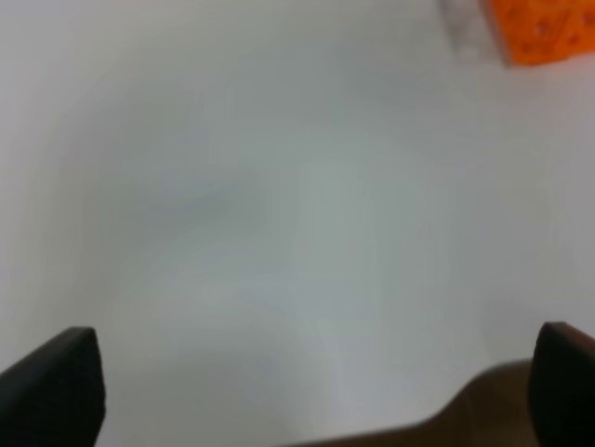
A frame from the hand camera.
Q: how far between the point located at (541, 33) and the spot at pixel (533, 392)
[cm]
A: 39.7cm
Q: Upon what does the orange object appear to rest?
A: The orange object appears to rest on the pale grey-white surface.
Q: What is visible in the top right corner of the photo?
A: A bright orange object, partly in view
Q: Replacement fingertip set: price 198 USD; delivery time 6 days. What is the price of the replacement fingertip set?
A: 198 USD
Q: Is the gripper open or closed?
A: The gripper is open, with its two dark fingers set wide apart.
